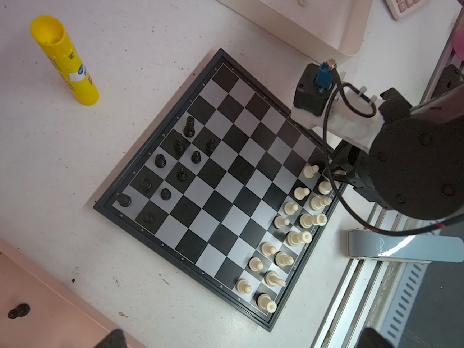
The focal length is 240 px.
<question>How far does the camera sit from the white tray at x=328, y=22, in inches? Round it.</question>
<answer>I'd estimate 16 inches.</answer>
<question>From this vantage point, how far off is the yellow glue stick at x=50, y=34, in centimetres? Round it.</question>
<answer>Around 21 centimetres.</answer>
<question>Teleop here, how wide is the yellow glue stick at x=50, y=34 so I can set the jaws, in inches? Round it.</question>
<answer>1 inch or so.</answer>
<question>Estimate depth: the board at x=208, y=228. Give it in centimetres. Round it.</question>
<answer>Somewhere near 29 centimetres.</answer>
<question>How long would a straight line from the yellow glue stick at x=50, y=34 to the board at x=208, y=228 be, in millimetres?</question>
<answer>Estimated: 222 millimetres.</answer>
